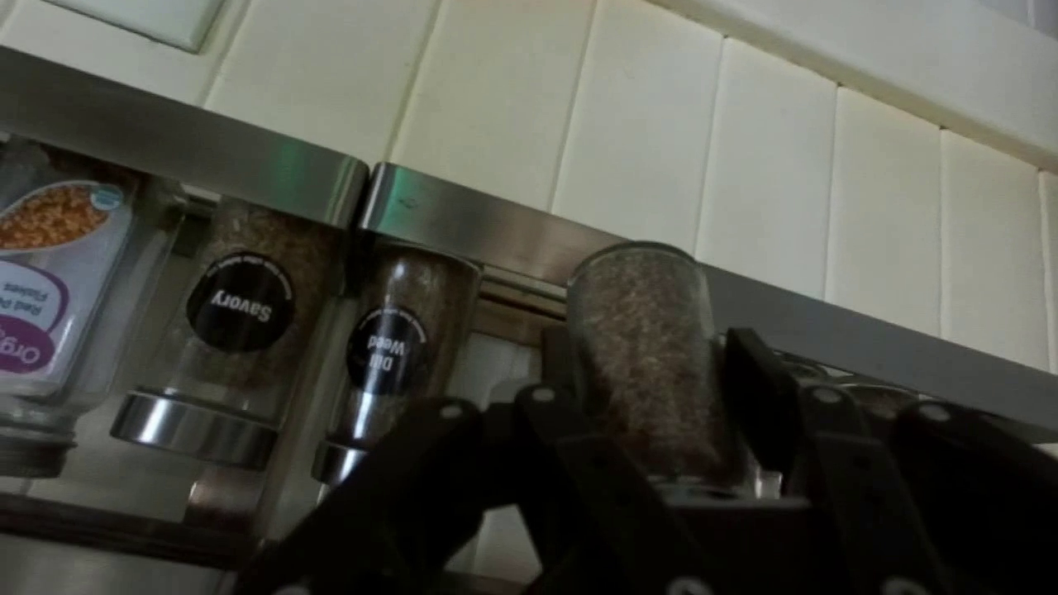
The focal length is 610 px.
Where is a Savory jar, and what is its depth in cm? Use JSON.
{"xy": [247, 323], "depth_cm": 18.1}
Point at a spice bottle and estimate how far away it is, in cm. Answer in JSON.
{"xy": [640, 355], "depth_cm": 15.2}
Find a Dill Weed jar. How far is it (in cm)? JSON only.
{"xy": [397, 346], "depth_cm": 21.4}
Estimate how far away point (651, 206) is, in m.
0.328
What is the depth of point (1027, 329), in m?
0.384
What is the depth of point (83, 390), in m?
0.184
